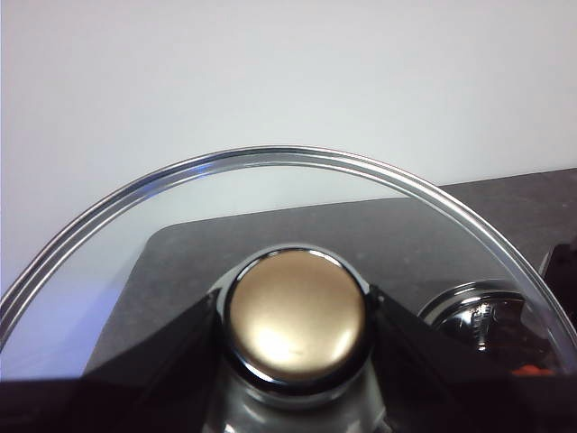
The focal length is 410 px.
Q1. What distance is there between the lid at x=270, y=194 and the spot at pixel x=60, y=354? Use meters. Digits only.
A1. 0.57

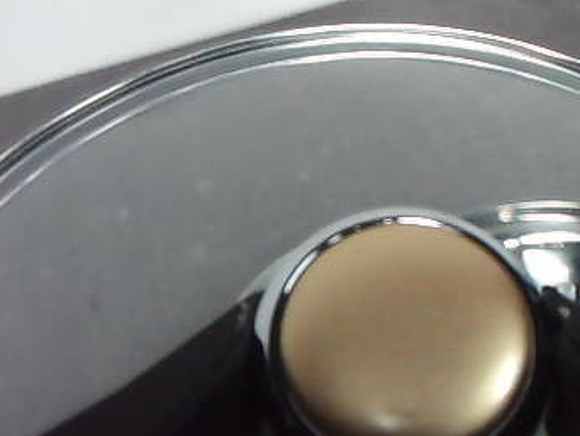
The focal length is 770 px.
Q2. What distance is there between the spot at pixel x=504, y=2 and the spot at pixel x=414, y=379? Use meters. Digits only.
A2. 0.73

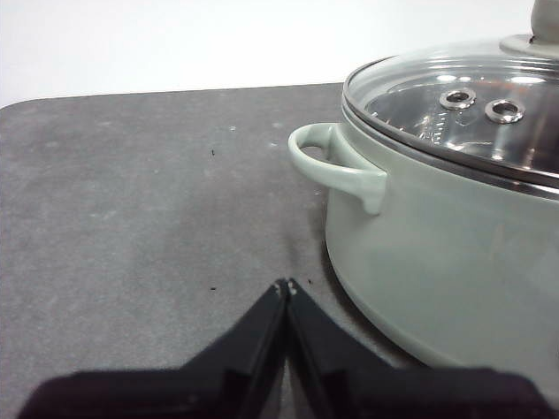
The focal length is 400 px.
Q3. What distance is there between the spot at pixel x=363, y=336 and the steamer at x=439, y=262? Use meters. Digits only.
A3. 0.10

